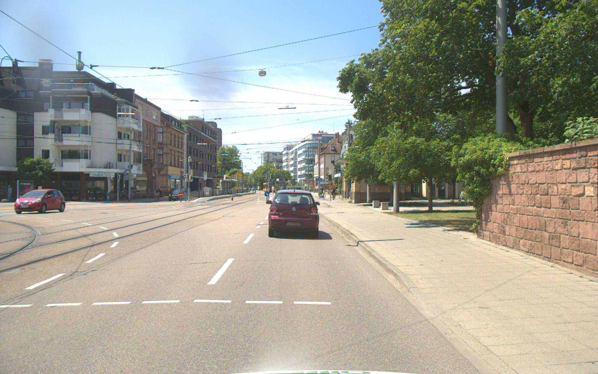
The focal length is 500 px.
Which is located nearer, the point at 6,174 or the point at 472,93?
the point at 472,93

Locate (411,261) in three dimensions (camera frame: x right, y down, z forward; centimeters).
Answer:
(214, 147, 995)

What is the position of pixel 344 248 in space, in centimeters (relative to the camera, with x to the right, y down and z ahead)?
(105, 161, 1317)

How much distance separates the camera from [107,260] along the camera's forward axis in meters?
11.3

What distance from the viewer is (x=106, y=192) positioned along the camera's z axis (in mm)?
62064

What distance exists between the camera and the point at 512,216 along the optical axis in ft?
36.9

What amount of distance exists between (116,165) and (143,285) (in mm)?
61315

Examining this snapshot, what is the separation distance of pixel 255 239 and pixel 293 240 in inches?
45.9

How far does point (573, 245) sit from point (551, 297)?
234 centimetres

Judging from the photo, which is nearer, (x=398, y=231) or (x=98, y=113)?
(x=398, y=231)

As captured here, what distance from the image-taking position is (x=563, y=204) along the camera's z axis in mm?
9043

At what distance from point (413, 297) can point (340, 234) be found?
420 inches

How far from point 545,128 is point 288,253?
24.2 metres

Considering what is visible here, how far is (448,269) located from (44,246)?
462 inches

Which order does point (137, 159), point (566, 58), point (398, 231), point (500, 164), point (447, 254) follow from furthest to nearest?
point (137, 159), point (398, 231), point (566, 58), point (500, 164), point (447, 254)

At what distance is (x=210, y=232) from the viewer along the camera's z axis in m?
17.9

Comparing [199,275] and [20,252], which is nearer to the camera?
[199,275]

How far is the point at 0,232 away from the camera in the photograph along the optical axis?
18.8 m

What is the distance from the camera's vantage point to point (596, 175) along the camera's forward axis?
26.4ft

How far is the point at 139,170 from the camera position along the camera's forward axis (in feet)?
229

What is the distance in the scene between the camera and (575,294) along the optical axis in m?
6.85

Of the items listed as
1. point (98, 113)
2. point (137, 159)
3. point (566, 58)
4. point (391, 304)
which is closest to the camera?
point (391, 304)

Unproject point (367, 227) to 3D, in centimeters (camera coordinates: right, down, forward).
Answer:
(241, 156, 1894)
